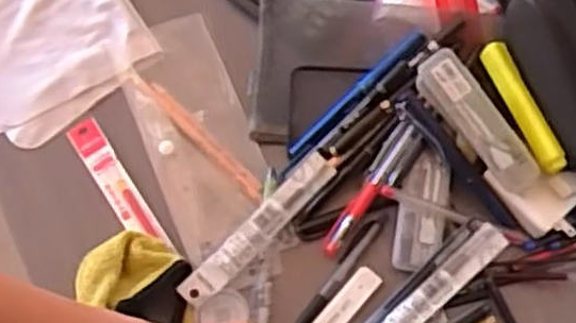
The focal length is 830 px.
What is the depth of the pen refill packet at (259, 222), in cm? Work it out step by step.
Edge pixels: (334, 158), (190, 305)
Real size ≈ 16.0 cm
Size in the image = sqrt((334 - 190)^2 + (305 - 158)^2) = 206 px
Depth = focal length * real size / size in the image = 830 * 16.0 / 206 = 64.5 cm
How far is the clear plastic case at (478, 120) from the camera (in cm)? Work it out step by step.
Edge pixels: (424, 59), (534, 185)
Real size ≈ 12.6 cm
Size in the image = sqrt((534 - 424)^2 + (185 - 59)^2) = 167 px
Depth = focal length * real size / size in the image = 830 * 12.6 / 167 = 62.6 cm
